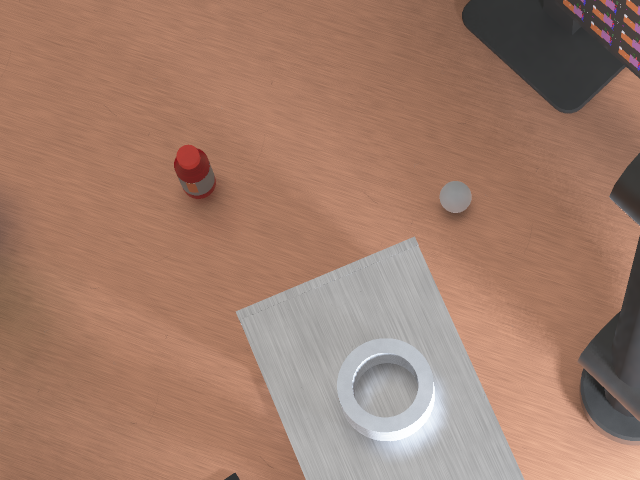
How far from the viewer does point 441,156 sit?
2.70m

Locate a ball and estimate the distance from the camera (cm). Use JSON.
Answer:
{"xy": [455, 196], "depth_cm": 263.8}

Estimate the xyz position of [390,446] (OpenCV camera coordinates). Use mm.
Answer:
(82, 239, 2299)

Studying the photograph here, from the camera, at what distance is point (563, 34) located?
273.1 centimetres

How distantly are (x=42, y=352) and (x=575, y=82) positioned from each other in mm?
809

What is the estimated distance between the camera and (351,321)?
2.35 m

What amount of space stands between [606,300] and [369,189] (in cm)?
35.2

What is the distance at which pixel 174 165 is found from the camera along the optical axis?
264.6 centimetres

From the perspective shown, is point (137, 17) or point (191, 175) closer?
point (191, 175)

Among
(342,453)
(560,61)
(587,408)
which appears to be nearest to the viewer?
(342,453)

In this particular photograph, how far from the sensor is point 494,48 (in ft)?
8.97

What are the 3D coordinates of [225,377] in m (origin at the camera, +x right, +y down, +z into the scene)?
(-0.125, 0.182, 2.631)

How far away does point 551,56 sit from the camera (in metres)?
2.72

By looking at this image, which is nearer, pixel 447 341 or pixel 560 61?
pixel 447 341

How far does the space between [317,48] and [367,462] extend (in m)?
0.71

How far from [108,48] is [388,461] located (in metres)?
0.81

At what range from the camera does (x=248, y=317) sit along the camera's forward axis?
2.36 meters

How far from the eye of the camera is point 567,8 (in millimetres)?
2634
